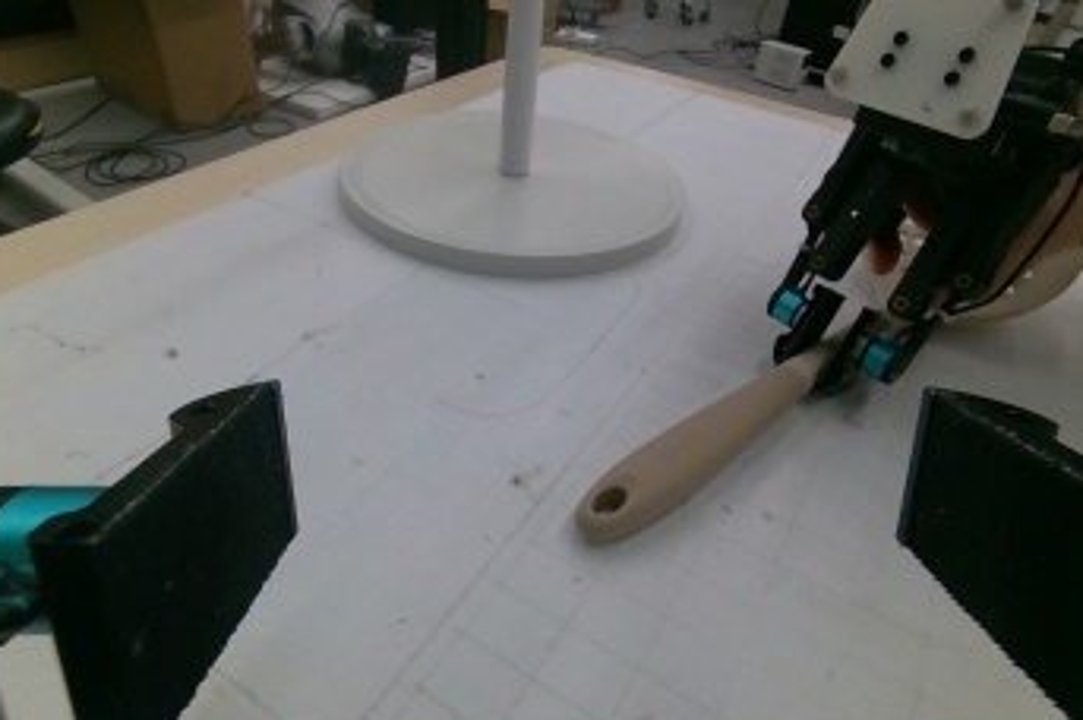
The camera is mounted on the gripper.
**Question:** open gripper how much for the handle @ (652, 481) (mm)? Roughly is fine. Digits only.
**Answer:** 20

